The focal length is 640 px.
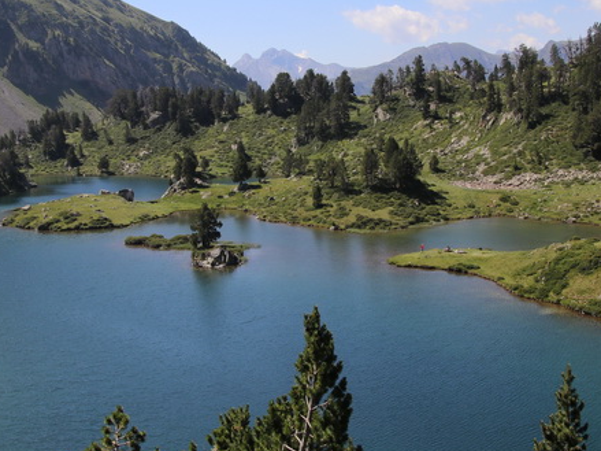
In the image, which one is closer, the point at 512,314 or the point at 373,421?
the point at 373,421

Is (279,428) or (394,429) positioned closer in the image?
(279,428)

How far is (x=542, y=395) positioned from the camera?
5318cm

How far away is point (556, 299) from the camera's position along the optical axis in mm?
78033

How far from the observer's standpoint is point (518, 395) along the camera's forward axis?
53204mm

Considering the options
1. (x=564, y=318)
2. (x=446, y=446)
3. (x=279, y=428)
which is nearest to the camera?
(x=279, y=428)

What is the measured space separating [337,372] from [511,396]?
29.7 m

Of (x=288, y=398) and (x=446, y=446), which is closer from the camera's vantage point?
(x=288, y=398)

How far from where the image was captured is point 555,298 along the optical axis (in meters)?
78.3

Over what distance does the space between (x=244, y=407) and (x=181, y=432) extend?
2070 centimetres

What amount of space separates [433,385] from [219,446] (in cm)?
3011

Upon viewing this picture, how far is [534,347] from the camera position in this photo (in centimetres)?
6390

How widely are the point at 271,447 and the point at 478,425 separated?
2574 cm

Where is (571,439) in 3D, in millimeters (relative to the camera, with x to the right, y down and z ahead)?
(12603, 9852, 30274)

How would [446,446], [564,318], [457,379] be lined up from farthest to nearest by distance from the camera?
[564,318], [457,379], [446,446]

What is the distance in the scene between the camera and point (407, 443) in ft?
152

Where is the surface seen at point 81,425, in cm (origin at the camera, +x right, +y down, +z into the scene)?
(-1697, 1542, 5117)

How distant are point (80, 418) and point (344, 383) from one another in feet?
105

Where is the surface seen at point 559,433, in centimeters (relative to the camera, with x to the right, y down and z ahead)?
(1206, 962, 3033)

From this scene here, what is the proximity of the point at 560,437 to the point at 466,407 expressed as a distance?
21.5 meters

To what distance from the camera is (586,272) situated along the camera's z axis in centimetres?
7943

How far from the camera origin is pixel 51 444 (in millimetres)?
48372

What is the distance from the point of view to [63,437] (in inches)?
1938
